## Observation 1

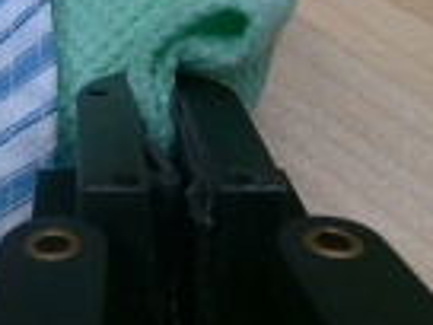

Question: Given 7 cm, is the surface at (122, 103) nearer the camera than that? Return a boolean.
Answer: False

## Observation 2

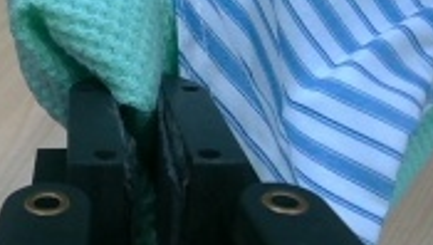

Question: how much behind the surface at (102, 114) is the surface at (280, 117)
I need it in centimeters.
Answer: Approximately 3.1 cm.

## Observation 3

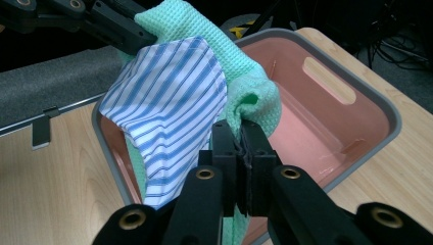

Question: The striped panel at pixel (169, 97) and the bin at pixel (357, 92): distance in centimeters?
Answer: Approximately 22.5 cm.

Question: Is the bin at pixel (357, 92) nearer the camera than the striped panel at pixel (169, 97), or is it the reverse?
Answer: The striped panel.

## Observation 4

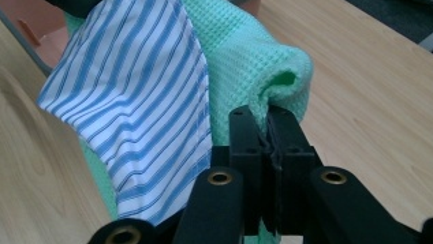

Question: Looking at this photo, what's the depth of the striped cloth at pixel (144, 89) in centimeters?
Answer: Approximately 12.9 cm.

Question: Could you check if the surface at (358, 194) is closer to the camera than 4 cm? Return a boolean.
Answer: False

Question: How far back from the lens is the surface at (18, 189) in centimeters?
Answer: Approximately 28.8 cm.

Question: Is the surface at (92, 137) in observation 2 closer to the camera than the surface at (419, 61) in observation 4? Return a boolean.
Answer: True

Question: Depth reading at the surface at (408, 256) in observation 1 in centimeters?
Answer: Approximately 12.4 cm.

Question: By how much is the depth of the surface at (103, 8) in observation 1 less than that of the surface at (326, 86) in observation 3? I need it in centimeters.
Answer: 18.8 cm.

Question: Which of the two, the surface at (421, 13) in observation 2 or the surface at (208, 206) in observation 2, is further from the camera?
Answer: The surface at (421, 13) in observation 2.

